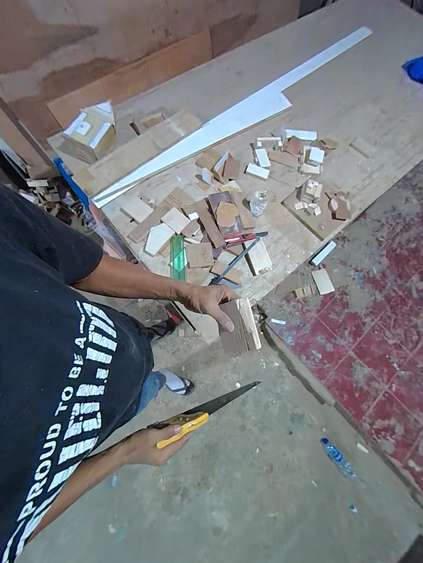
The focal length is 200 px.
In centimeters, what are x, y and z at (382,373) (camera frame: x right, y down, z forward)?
(109.7, 59.2, 126.8)

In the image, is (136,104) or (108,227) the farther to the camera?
(136,104)

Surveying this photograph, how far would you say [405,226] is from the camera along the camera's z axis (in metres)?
1.55

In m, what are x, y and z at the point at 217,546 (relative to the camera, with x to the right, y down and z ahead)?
(0.033, 1.472, 1.098)

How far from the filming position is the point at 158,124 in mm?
866

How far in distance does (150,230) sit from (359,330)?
57.68 inches

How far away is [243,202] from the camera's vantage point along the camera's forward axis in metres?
0.84

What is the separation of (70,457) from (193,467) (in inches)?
51.50

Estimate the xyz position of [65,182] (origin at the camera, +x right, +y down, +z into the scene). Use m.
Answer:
(-0.985, -0.667, 1.332)

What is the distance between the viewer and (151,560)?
3.401 ft

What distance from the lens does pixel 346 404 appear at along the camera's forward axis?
1191mm

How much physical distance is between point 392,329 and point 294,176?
4.095 feet

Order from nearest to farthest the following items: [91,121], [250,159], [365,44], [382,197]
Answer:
[91,121] → [250,159] → [365,44] → [382,197]

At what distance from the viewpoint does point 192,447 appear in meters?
1.20

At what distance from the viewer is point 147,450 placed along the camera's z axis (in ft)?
1.28

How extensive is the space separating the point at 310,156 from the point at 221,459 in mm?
1734

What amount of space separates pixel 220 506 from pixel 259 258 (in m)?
1.46

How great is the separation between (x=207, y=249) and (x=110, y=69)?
4.099ft

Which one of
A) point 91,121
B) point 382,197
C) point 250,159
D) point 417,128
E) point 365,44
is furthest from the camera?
point 382,197

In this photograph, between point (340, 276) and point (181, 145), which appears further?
point (340, 276)

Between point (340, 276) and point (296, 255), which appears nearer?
point (296, 255)

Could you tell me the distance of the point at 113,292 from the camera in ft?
1.33

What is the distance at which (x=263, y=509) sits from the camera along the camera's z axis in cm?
114.5
